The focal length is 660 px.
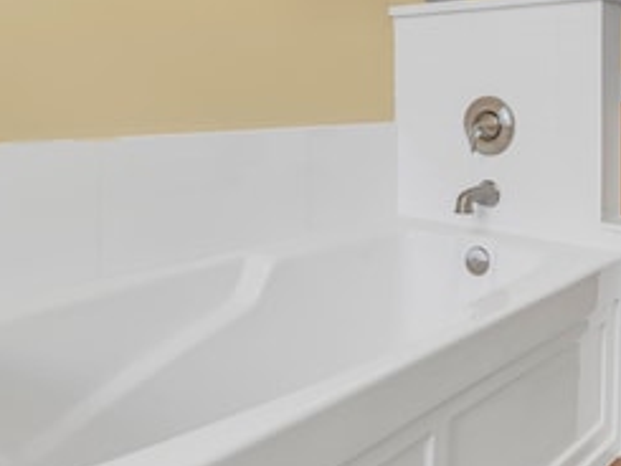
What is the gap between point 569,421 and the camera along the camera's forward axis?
147 centimetres

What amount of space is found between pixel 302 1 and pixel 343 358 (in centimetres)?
93

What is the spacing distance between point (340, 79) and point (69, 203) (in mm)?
805

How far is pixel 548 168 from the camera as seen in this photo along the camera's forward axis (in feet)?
5.49

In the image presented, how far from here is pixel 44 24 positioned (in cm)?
132

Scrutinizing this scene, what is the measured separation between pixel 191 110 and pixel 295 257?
423 millimetres

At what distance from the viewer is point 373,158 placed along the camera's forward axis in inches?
77.3

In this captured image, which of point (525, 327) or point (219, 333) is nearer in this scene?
point (525, 327)

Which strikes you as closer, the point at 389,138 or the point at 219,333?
the point at 219,333

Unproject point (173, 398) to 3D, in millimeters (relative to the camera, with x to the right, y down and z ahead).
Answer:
(-255, 308, 1440)

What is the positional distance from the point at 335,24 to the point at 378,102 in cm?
29

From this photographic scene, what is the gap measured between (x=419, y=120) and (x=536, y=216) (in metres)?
0.46

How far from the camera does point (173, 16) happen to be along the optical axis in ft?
4.88

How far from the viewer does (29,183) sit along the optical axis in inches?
53.2

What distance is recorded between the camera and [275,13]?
1.67 metres

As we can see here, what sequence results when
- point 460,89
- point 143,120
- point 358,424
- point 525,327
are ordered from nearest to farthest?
point 358,424
point 525,327
point 143,120
point 460,89

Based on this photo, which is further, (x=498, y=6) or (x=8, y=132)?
(x=498, y=6)

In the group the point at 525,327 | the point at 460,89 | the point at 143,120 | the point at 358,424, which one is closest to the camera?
the point at 358,424

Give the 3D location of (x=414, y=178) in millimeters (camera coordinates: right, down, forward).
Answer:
(326, -175, 2009)

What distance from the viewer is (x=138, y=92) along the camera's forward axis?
148 centimetres

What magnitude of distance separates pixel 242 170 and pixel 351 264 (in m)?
0.37

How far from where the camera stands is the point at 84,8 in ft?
4.47

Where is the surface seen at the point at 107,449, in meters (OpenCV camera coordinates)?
(-0.34, 0.36, 1.33)
